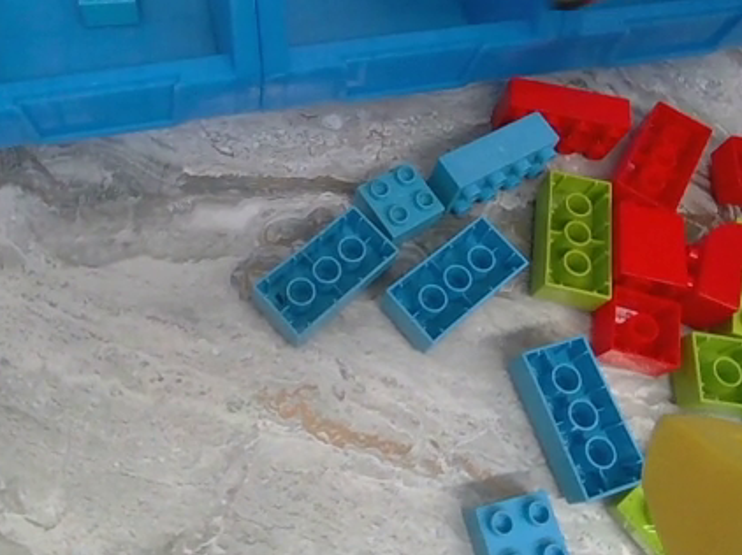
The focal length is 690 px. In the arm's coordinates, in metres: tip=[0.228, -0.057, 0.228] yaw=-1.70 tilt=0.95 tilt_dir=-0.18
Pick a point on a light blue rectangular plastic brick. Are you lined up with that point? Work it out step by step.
Light blue rectangular plastic brick: at (315, 281)
Where the gripper would land if it went straight down: (267, 534)
Error right in the picture: about 0.020 m
Error up in the picture: about 0.103 m
Picture right, in the arm's axes = (cos(yaw), sin(yaw)) = (cos(-1.70), sin(-1.70)) = (-0.129, -0.992)
Picture up, in the arm's axes = (-sin(yaw), cos(yaw)) = (0.992, -0.129)
Move = error right * picture right + error up * picture up = 0.020 * (-0.129, -0.992) + 0.103 * (0.992, -0.129) = (0.100, -0.033) m
New position = tip + move = (0.228, -0.057) + (0.100, -0.033) = (0.328, -0.090) m
Length of the move = sqrt(0.100^2 + (-0.033)^2) = 0.105 m
Lined up (within 0.02 m)? 0.105 >= 0.02, so no
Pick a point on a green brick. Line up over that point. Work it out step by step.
Green brick: at (570, 276)
Where the gripper would land if it went straight down: (267, 534)
Error right in the picture: about 0.141 m
Error up in the picture: about 0.109 m
Picture right, in the arm's axes = (cos(yaw), sin(yaw)) = (cos(-1.70), sin(-1.70)) = (-0.129, -0.992)
Picture up, in the arm's axes = (-sin(yaw), cos(yaw)) = (0.992, -0.129)
Move = error right * picture right + error up * picture up = 0.141 * (-0.129, -0.992) + 0.109 * (0.992, -0.129) = (0.090, -0.154) m
New position = tip + move = (0.228, -0.057) + (0.090, -0.154) = (0.318, -0.211) m
Length of the move = sqrt(0.090^2 + (-0.154)^2) = 0.178 m
Lined up already (within 0.02 m)? 0.178 >= 0.02, so no
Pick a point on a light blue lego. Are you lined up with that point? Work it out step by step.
Light blue lego: at (516, 153)
Where the gripper would land if it went straight down: (267, 534)
Error right in the picture: about 0.119 m
Error up in the picture: about 0.169 m
Picture right, in the arm's axes = (cos(yaw), sin(yaw)) = (cos(-1.70), sin(-1.70)) = (-0.129, -0.992)
Picture up, in the arm's axes = (-sin(yaw), cos(yaw)) = (0.992, -0.129)
Move = error right * picture right + error up * picture up = 0.119 * (-0.129, -0.992) + 0.169 * (0.992, -0.129) = (0.152, -0.140) m
New position = tip + move = (0.228, -0.057) + (0.152, -0.140) = (0.380, -0.197) m
Length of the move = sqrt(0.152^2 + (-0.140)^2) = 0.207 m
Lined up (within 0.02 m)? 0.207 >= 0.02, so no
